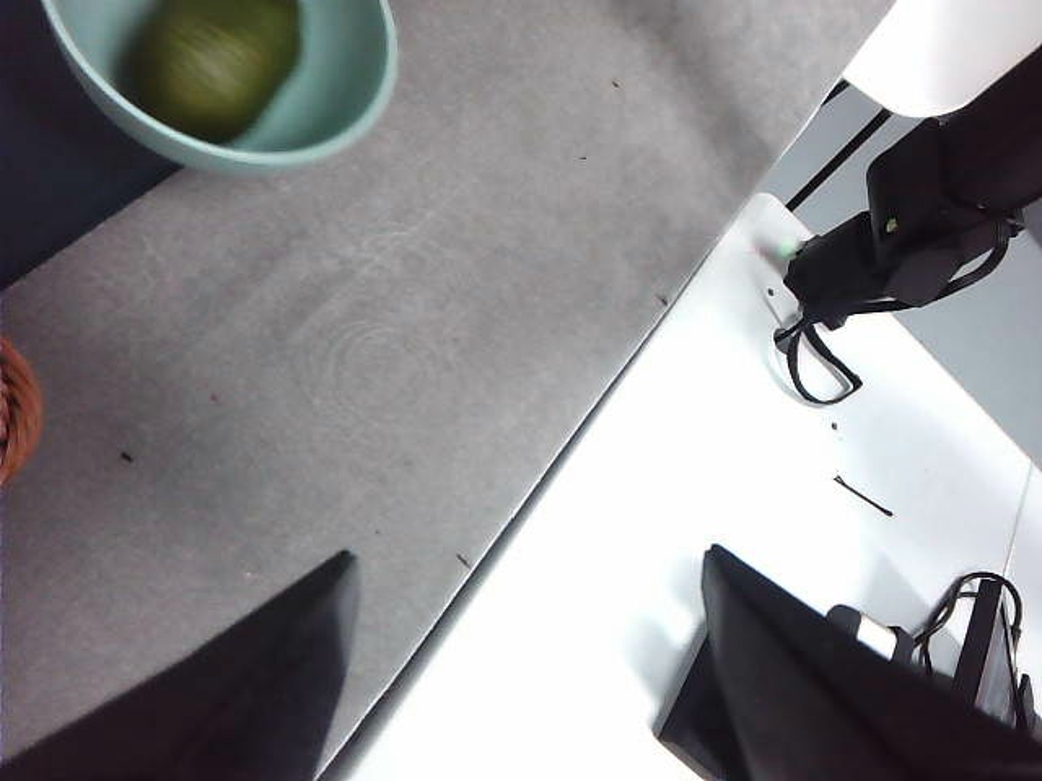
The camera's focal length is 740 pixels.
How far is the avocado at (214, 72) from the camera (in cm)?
32.2
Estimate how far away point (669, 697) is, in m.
0.405
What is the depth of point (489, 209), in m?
0.442
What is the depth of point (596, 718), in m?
0.382
